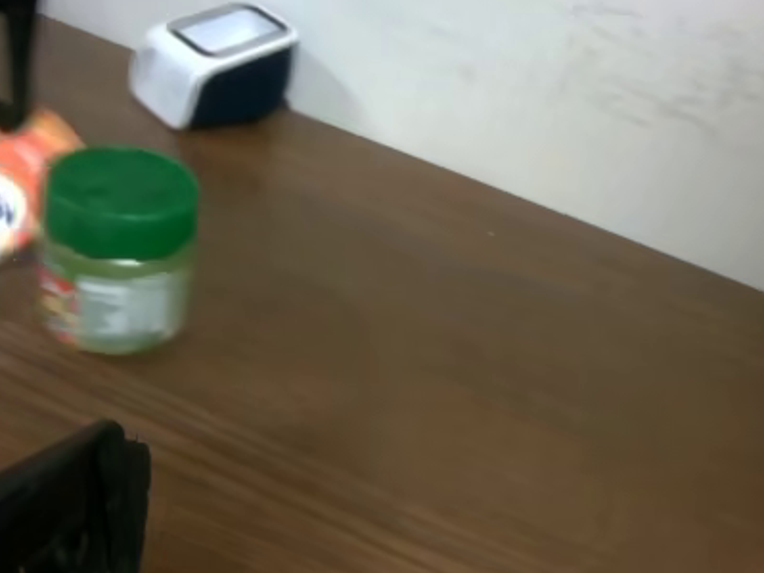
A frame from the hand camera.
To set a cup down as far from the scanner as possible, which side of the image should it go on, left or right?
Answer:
right
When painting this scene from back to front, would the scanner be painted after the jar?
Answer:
no
